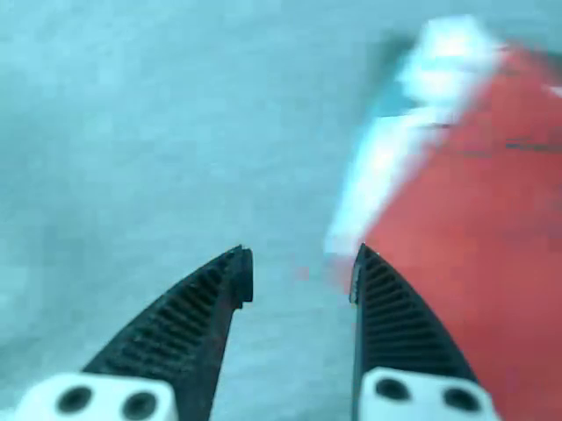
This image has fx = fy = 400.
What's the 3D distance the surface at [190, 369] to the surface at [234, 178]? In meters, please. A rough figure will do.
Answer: 0.19 m.
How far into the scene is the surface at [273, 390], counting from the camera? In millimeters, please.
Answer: 288 mm.
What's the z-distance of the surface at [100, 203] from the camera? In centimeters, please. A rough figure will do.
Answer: 27 cm.
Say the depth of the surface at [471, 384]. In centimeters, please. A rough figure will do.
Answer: 8 cm.
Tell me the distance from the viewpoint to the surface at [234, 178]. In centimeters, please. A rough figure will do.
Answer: 26 cm.
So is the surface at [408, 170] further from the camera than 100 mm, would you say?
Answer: Yes.
